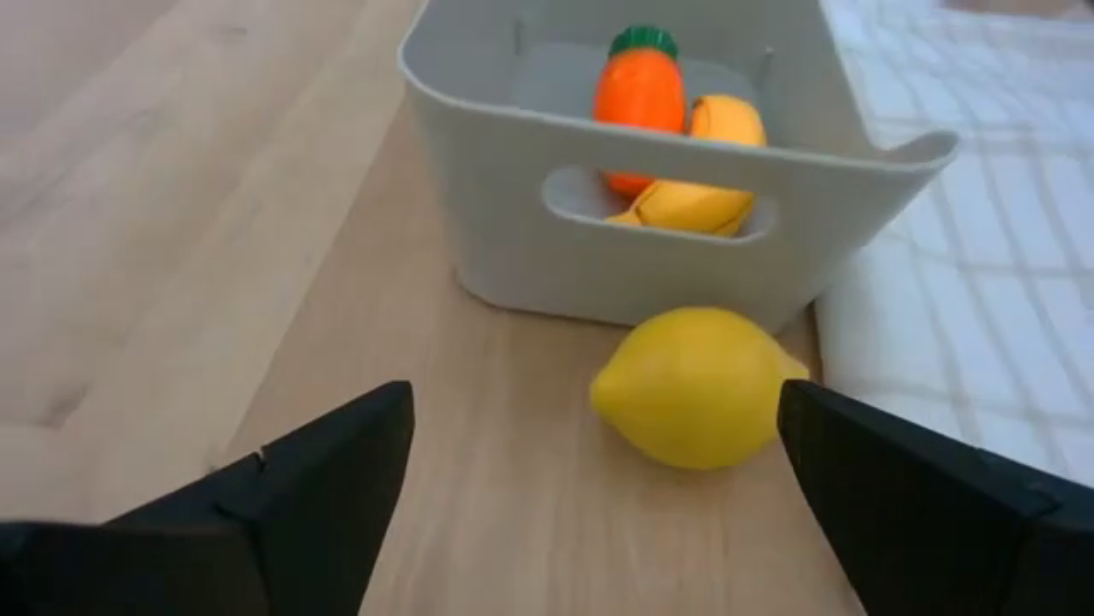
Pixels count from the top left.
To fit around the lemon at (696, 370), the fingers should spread 43 mm.
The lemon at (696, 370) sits 131 mm from the camera.
